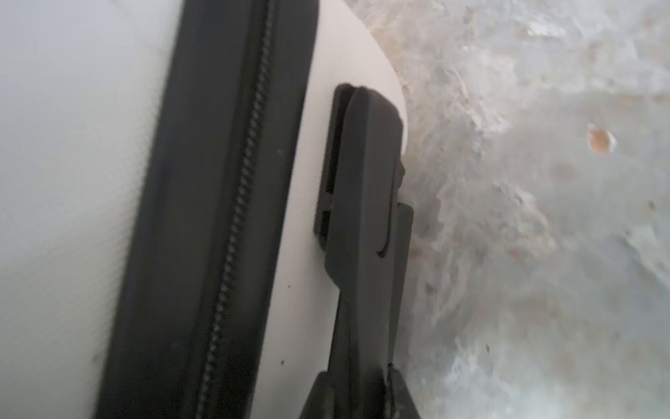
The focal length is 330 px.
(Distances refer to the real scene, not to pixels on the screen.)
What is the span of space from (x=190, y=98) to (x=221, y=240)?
0.026 meters

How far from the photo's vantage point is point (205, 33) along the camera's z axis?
6.4cm

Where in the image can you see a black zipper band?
[214, 192]

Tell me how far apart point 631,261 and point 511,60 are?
3.48 inches

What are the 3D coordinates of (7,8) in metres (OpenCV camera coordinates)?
(-0.051, -0.030, 0.053)

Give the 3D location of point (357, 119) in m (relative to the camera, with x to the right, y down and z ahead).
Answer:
(0.006, -0.023, 0.089)

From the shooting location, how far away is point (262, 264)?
0.076 m

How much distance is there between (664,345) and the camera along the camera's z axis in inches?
4.01

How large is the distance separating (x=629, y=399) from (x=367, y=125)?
0.122m

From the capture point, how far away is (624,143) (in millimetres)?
114

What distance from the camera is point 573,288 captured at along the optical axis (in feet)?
0.389

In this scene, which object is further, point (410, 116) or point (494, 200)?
point (410, 116)

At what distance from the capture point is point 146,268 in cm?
6.0

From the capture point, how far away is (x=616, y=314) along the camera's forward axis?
0.110 meters

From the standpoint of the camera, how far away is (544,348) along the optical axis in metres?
0.122

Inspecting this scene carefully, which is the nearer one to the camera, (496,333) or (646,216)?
(646,216)

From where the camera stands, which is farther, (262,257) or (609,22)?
(609,22)
